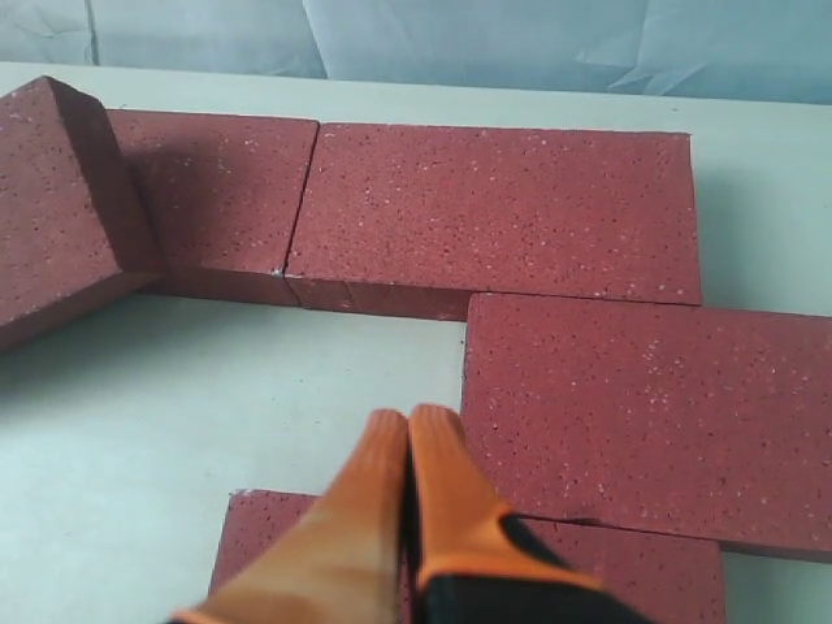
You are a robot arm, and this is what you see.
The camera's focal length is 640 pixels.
Prompt: How far must the jaws travel forward to reach the level of the brick @ (x=663, y=419), in centimetres? Format: JSON
Response: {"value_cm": 17.6}

Prompt: How far must I translate sideways so my jaws align with the brick @ (x=663, y=419), in centimetres? Format: JSON Use signs: + is right.
Response: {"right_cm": 12.7}

